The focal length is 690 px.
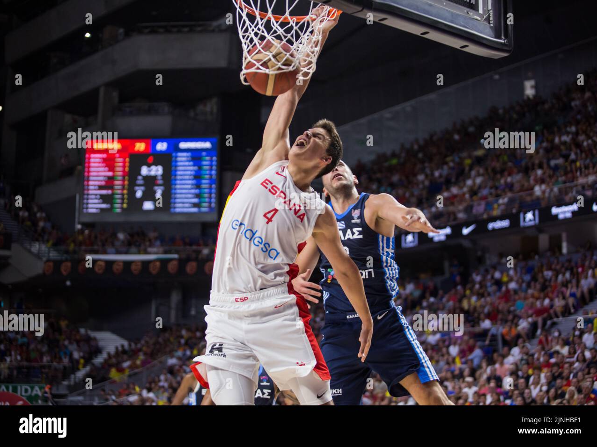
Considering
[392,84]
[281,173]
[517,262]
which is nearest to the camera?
[281,173]

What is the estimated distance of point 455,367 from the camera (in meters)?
11.0

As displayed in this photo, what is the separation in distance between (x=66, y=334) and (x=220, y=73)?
8120mm

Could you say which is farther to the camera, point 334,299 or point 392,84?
point 392,84

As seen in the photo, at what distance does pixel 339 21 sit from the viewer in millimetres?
16466

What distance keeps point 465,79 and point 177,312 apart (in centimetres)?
1060

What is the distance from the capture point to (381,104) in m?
21.1

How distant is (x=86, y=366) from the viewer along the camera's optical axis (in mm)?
17388

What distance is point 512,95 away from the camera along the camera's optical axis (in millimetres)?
18924

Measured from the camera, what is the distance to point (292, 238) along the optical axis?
380cm

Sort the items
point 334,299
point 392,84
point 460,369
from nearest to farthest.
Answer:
point 334,299
point 460,369
point 392,84

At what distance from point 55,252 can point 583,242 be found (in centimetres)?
1333

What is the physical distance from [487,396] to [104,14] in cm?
1578

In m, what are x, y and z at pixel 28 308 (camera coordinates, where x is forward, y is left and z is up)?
(19.86, 7.79, -2.47)

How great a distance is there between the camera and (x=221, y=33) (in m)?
18.5

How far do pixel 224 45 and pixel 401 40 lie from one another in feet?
15.8

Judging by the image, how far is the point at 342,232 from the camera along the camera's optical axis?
5159 millimetres

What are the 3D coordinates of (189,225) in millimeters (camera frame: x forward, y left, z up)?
(18945, 3005, -58)

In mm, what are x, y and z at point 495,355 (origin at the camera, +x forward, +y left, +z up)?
(10875, -3121, -2094)

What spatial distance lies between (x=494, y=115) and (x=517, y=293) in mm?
6848

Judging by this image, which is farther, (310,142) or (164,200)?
(164,200)

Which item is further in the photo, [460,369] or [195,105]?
[195,105]

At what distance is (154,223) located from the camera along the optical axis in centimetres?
1924
